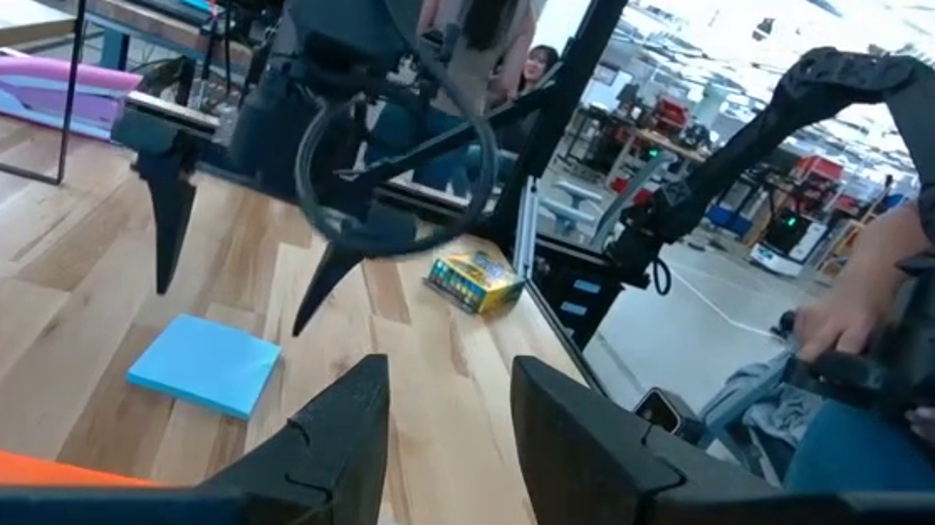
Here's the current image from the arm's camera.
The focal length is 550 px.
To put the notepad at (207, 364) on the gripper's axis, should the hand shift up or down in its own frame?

Down.

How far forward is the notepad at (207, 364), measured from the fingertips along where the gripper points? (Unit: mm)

Approximately 221 millimetres.

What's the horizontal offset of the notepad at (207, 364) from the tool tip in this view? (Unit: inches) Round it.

6 inches left.

